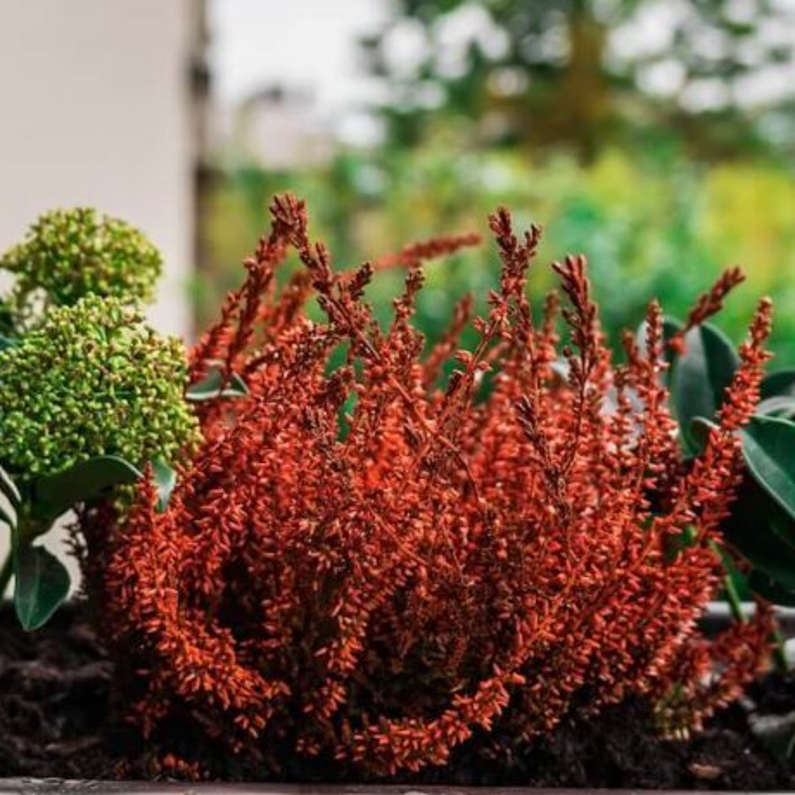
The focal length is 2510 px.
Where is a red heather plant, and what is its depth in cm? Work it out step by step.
Position in the image: (426, 529)
Endpoints: (99, 583), (733, 483)
Size in the image = sqrt((733 - 99)^2 + (583 - 483)^2) = 642 px
Actual size: about 19.1 cm
Distance from the camera = focal length * actual size / size in the image = 2510 * 19.1 / 642 = 74.7 cm
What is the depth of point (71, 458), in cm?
72.8
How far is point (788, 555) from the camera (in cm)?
79.3
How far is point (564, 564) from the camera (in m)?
0.73
